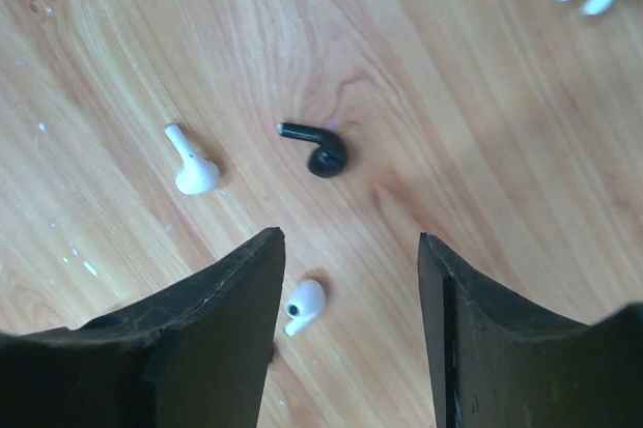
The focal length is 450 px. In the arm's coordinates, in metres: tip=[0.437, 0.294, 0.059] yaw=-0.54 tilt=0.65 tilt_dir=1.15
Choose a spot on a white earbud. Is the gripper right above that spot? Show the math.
White earbud: at (305, 304)
Going straight down, the gripper lands at: (362, 207)
Error right in the image ≈ -0.024 m
Error up in the image ≈ -0.039 m
Image right, in the arm's axes = (cos(yaw), sin(yaw)) = (cos(-0.54), sin(-0.54)) = (0.858, -0.514)
Image up, in the arm's axes = (-sin(yaw), cos(yaw)) = (0.514, 0.858)
Move = error right · image right + error up · image up = -0.024 · (0.858, -0.514) + (-0.039) · (0.514, 0.858) = (-0.041, -0.021) m
New position = tip + move = (0.437, 0.294) + (-0.041, -0.021) = (0.396, 0.273) m
Length of the move = √((-0.041)² + (-0.021)²) = 0.046 m
Lined up (within 0.02 m)? 0.046 ≥ 0.02, so no
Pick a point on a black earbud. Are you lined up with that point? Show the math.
Black earbud: at (327, 164)
Going straight down, the gripper lands at: (362, 207)
Error right in the image ≈ -0.014 m
Error up in the image ≈ 0.020 m
Image right, in the arm's axes = (cos(yaw), sin(yaw)) = (cos(-0.54), sin(-0.54)) = (0.858, -0.514)
Image up, in the arm's axes = (-sin(yaw), cos(yaw)) = (0.514, 0.858)
Move = error right · image right + error up · image up = -0.014 · (0.858, -0.514) + 0.020 · (0.514, 0.858) = (-0.002, 0.024) m
New position = tip + move = (0.437, 0.294) + (-0.002, 0.024) = (0.435, 0.318) m
Length of the move = √((-0.002)² + 0.024²) = 0.024 m
Lined up (within 0.02 m)? 0.024 ≥ 0.02, so no
